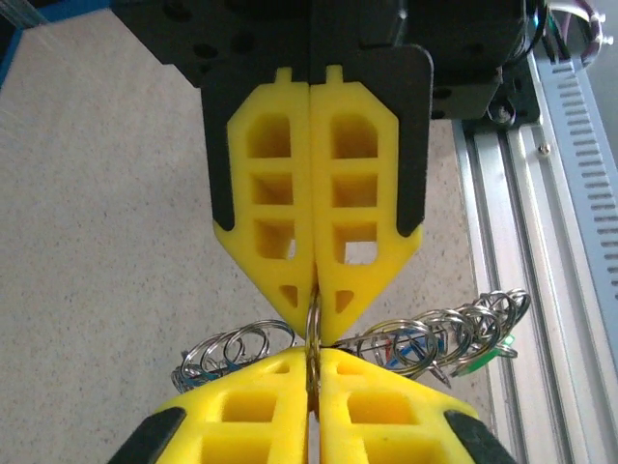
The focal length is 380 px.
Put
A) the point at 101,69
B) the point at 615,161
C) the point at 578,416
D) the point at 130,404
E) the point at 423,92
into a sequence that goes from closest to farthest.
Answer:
the point at 423,92
the point at 578,416
the point at 615,161
the point at 130,404
the point at 101,69

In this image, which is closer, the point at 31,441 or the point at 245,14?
the point at 245,14

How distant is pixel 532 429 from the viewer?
0.279 metres

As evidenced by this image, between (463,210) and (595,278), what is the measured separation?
0.382 feet

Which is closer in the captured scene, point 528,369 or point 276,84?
point 276,84

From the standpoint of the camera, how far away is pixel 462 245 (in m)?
0.341

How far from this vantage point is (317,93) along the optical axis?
8.1cm

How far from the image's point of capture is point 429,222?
356mm

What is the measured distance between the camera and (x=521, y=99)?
36.6 centimetres

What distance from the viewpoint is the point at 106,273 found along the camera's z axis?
436mm

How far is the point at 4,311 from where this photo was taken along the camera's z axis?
0.457 metres

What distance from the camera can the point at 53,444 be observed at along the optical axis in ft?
1.239

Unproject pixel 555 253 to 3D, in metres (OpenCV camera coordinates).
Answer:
(0.210, 0.019, 0.317)

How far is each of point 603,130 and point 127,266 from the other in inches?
19.94

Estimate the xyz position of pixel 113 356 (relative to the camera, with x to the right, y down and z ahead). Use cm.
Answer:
(-20.7, 13.2, 39.5)

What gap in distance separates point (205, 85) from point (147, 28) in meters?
0.026

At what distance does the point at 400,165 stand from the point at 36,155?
63.7 cm
